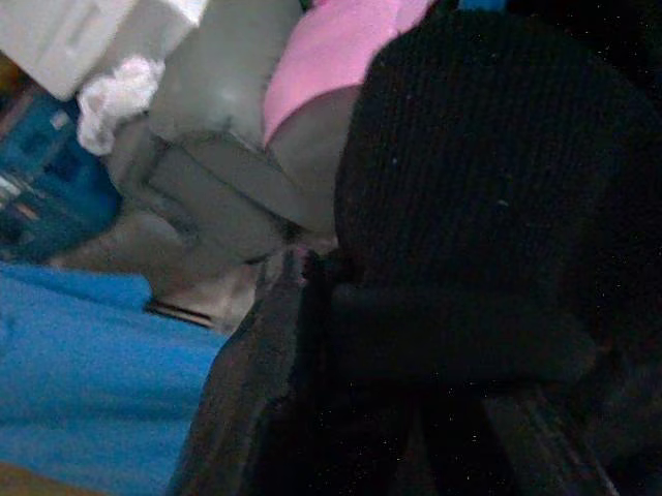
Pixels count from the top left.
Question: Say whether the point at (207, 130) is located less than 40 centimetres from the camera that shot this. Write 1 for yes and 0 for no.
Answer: 0

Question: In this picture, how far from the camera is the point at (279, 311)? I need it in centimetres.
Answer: 6.5 centimetres.

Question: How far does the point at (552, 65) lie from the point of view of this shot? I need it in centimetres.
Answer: 6.3 centimetres.

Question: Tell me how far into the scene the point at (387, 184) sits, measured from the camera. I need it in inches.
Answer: 2.7 inches.

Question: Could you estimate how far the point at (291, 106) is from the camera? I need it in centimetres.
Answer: 71.5 centimetres.

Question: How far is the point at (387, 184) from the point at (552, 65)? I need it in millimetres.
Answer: 31 millimetres.

